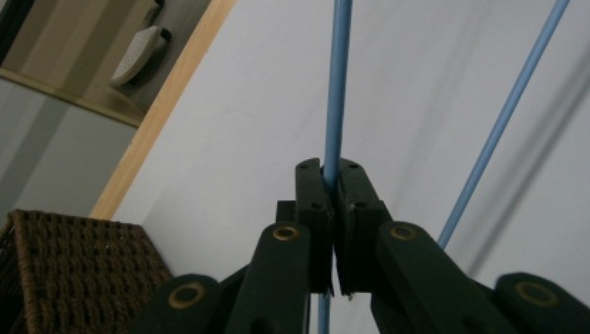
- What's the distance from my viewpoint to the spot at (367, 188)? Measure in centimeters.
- It's 8.7 centimeters away.
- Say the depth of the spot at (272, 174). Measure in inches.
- It's 10.8 inches away.
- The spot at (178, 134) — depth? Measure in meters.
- Somewhere near 0.370 meters.
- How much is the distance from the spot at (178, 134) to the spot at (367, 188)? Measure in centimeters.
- That's roughly 32.9 centimeters.
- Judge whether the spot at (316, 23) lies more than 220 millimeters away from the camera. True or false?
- true
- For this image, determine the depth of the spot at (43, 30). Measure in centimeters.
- 104.0 centimeters from the camera.
